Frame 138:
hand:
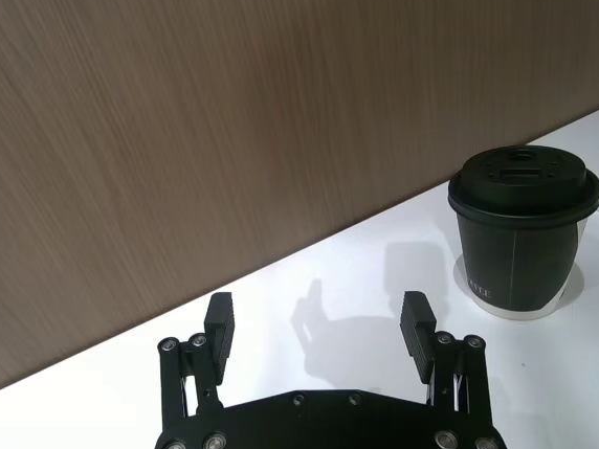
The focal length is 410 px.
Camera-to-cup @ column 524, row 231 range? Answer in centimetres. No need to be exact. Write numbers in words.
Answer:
Twenty-four centimetres.
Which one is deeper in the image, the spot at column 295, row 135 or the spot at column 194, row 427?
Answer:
The spot at column 295, row 135.
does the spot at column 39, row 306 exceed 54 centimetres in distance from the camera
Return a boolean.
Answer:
False
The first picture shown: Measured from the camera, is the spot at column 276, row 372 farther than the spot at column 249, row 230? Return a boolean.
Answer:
False
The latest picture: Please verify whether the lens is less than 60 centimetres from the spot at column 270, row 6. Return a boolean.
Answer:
True
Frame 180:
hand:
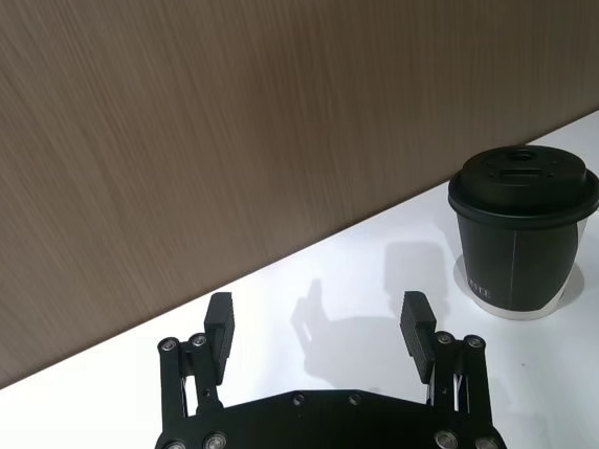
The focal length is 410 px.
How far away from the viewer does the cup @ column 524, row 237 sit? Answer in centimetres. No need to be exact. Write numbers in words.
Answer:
Twenty-four centimetres.
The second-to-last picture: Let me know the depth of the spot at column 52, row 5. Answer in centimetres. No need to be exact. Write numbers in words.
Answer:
Twenty-seven centimetres.
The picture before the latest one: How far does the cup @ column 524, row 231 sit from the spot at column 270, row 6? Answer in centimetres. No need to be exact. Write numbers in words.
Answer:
Twenty-five centimetres.
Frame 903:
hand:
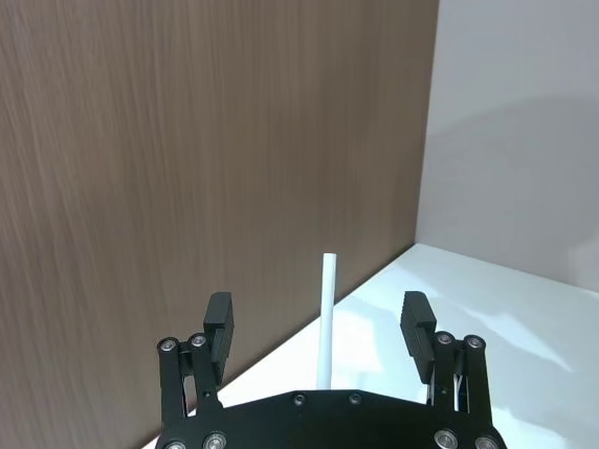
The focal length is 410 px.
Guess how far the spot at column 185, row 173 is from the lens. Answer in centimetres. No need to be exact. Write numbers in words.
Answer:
Thirty-two centimetres.
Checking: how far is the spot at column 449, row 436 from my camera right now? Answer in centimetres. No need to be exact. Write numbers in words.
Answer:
Eleven centimetres.
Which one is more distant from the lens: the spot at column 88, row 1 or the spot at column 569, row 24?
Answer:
The spot at column 569, row 24.
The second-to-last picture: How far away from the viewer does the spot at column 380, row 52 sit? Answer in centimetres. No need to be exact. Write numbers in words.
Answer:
Thirty-eight centimetres.
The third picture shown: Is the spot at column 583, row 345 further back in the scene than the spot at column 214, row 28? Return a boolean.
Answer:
True
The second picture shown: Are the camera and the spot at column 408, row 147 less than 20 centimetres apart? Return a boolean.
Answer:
False
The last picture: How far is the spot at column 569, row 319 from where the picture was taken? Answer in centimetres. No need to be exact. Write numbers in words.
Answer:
Fifty-three centimetres.
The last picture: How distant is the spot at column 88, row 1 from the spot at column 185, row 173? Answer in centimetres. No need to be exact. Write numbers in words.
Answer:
Thirteen centimetres.
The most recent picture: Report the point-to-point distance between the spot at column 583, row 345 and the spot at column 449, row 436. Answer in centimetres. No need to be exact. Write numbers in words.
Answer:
Forty-nine centimetres.
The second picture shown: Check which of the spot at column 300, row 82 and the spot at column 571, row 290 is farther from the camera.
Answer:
The spot at column 300, row 82.
